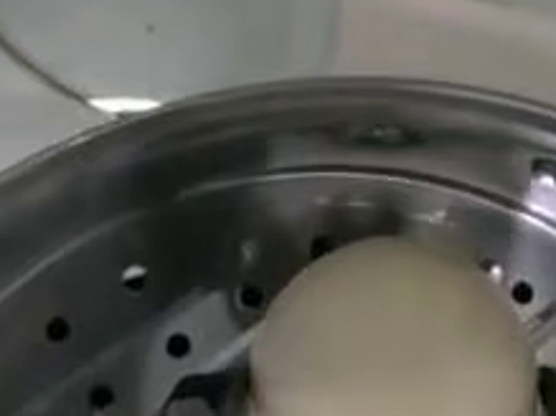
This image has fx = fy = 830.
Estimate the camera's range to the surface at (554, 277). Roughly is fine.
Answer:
I'd estimate 10 in.
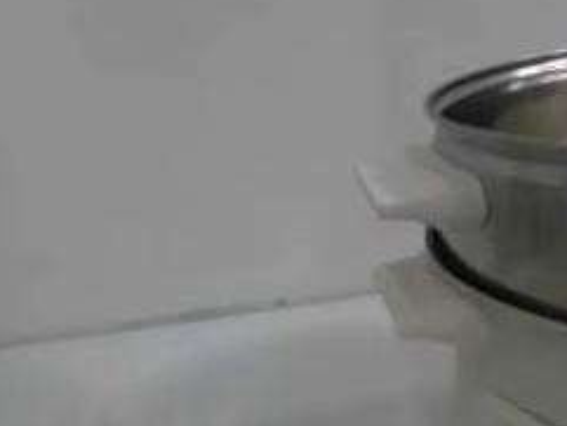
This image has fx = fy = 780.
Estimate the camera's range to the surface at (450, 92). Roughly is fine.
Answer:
I'd estimate 18 in.
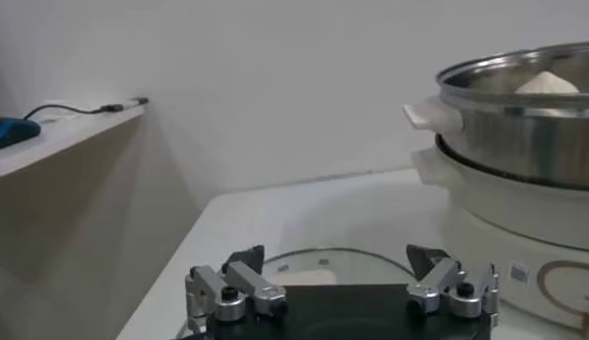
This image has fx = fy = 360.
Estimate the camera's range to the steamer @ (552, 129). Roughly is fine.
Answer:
I'd estimate 10 in.
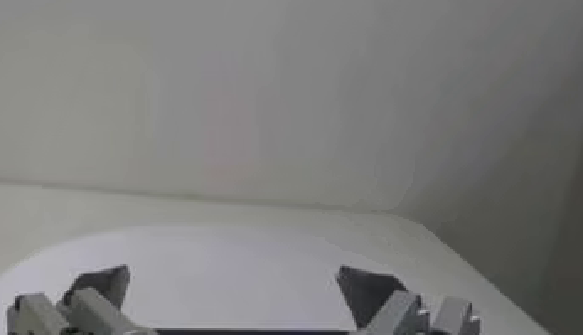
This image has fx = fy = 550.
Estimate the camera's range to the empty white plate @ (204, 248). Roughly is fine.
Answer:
I'd estimate 18 in.
